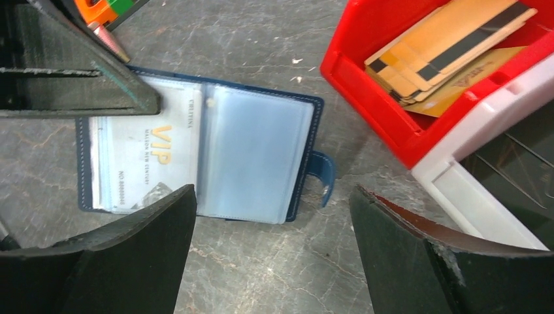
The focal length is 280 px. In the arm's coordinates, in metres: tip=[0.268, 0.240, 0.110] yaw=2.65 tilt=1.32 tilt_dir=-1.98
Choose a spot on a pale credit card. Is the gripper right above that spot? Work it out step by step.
Pale credit card: at (147, 150)
Spot straight below the gripper: (311, 224)
Gap right in the image ≈ -0.082 m
Gap up in the image ≈ 0.032 m
Image right, in the arm's axes = (cos(yaw), sin(yaw)) = (cos(2.65), sin(2.65)) = (-0.882, 0.472)
Image up, in the arm's axes = (-sin(yaw), cos(yaw)) = (-0.472, -0.882)
Move = gap right × image right + gap up × image up = -0.082 × (-0.882, 0.472) + 0.032 × (-0.472, -0.882) = (0.057, -0.067) m
Target = tip + move = (0.268, 0.240) + (0.057, -0.067) = (0.325, 0.173) m
Length of the move = √(0.057² + (-0.067)²) = 0.088 m
Lined up (within 0.02 m)? 0.088 ≥ 0.02, so no
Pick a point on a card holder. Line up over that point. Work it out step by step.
Card holder: at (259, 158)
Spot straight below the gripper: (311, 224)
Gap right in the image ≈ -0.020 m
Gap up in the image ≈ 0.033 m
Image right, in the arm's axes = (cos(yaw), sin(yaw)) = (cos(2.65), sin(2.65)) = (-0.882, 0.472)
Image up, in the arm's axes = (-sin(yaw), cos(yaw)) = (-0.472, -0.882)
Move = gap right × image right + gap up × image up = -0.020 × (-0.882, 0.472) + 0.033 × (-0.472, -0.882) = (0.002, -0.039) m
Target = tip + move = (0.268, 0.240) + (0.002, -0.039) = (0.270, 0.201) m
Length of the move = √(0.002² + (-0.039)²) = 0.039 m
Lined up to begin with (within 0.02 m)? 0.039 ≥ 0.02, so no
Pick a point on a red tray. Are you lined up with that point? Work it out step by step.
Red tray: at (375, 19)
Spot straight below the gripper: (311, 224)
Gap right in the image ≈ 0.073 m
Gap up in the image ≈ 0.150 m
Image right, in the arm's axes = (cos(yaw), sin(yaw)) = (cos(2.65), sin(2.65)) = (-0.882, 0.472)
Image up, in the arm's axes = (-sin(yaw), cos(yaw)) = (-0.472, -0.882)
Move = gap right × image right + gap up × image up = 0.073 × (-0.882, 0.472) + 0.150 × (-0.472, -0.882) = (-0.135, -0.098) m
Target = tip + move = (0.268, 0.240) + (-0.135, -0.098) = (0.133, 0.142) m
Length of the move = √((-0.135)² + (-0.098)²) = 0.167 m
Lined up (within 0.02 m)? 0.167 ≥ 0.02, so no
